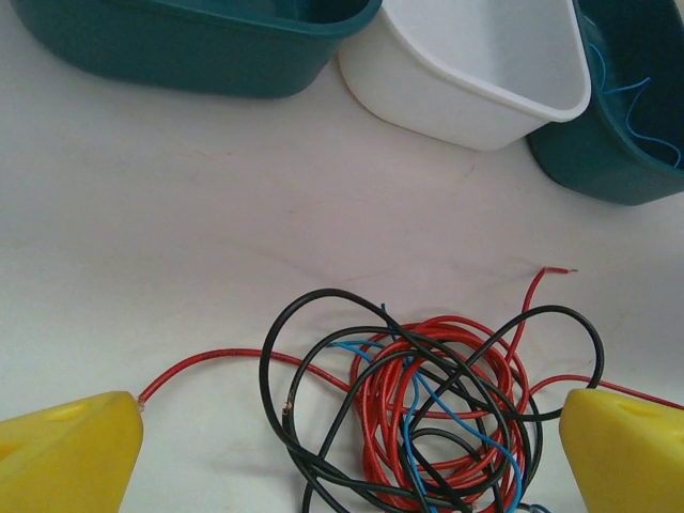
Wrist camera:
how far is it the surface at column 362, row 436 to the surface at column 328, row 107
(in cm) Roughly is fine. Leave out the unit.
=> 18
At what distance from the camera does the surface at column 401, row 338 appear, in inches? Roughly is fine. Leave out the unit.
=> 8
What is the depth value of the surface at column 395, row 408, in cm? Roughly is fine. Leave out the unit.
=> 19
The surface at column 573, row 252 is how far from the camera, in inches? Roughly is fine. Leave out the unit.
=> 12
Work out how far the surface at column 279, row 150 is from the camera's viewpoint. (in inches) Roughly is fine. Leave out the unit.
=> 9
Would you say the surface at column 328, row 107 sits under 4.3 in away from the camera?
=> no
